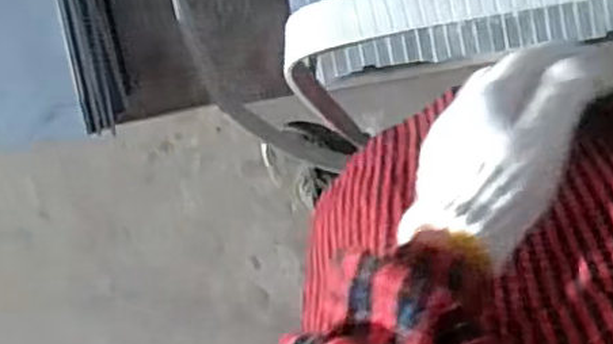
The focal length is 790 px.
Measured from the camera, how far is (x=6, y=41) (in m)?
0.709

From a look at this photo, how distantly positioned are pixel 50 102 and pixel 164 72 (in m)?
0.208

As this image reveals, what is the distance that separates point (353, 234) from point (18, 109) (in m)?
0.323

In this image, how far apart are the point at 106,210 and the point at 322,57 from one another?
0.687 metres

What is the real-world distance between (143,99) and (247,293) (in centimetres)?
43.7

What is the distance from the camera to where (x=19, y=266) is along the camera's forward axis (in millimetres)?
1300

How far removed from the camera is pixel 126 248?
1.237 m

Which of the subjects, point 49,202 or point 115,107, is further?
point 49,202

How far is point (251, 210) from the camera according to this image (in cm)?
116.8

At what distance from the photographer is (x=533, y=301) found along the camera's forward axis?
0.457 meters

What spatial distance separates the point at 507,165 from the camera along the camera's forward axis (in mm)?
373

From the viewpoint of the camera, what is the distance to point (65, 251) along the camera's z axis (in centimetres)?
125.2

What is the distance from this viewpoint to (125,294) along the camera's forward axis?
4.209 ft

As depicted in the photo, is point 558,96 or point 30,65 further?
point 30,65

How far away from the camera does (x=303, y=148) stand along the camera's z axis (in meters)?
1.057

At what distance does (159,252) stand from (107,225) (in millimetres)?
87

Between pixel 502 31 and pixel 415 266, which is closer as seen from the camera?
pixel 415 266

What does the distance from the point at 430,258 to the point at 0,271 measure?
1.117 metres

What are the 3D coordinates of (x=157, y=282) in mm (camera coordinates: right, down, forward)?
(-230, 170, 1266)

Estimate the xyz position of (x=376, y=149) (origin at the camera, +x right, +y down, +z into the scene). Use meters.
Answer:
(0.065, -0.021, 0.731)

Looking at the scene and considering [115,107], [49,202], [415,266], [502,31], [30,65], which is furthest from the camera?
[49,202]

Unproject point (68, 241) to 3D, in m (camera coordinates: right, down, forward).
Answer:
(-0.359, 0.104, 1.232)

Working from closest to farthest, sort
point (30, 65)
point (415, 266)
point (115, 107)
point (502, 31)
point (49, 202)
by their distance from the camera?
1. point (415, 266)
2. point (502, 31)
3. point (30, 65)
4. point (115, 107)
5. point (49, 202)
